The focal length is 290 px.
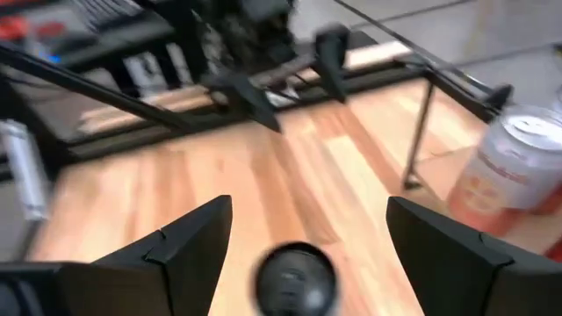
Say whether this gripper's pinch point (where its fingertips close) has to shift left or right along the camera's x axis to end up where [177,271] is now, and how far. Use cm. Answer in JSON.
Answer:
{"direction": "left", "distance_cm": 3.5}

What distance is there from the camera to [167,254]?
0.062 metres

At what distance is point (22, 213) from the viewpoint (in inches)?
17.83

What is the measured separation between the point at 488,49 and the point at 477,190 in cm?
254.1

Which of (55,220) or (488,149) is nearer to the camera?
(488,149)

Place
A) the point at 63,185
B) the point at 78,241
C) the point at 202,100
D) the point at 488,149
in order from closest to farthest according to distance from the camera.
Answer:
the point at 488,149 < the point at 78,241 < the point at 63,185 < the point at 202,100

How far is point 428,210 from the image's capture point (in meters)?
0.090

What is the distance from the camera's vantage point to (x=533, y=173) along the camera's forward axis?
0.226 meters

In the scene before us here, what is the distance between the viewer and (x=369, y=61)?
648 mm

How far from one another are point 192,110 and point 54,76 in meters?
0.225

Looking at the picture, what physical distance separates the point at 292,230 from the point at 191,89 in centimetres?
42.4

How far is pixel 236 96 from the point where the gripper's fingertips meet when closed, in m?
0.227

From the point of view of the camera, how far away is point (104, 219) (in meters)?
0.430

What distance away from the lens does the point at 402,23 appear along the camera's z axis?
2.700 metres

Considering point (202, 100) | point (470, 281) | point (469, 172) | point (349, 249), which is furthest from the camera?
point (202, 100)

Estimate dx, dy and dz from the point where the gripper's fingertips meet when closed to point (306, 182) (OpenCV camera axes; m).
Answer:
(0.024, 0.015, 0.323)

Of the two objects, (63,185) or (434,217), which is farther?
(63,185)

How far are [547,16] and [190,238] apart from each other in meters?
3.616

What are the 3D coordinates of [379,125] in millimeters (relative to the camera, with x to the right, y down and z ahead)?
(170, -62, 506)

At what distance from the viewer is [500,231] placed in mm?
284

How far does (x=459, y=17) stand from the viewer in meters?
2.667

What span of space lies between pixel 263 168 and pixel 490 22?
10.011 feet

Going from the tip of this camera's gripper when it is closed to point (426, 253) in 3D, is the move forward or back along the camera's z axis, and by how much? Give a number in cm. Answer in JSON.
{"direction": "back", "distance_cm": 2.8}

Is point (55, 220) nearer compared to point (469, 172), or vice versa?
point (469, 172)

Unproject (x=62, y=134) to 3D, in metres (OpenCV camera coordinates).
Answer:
(-0.404, -0.046, 0.515)

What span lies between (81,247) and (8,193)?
22.5cm

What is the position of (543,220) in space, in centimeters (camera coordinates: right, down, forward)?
(27.1, 6.4, 29.6)
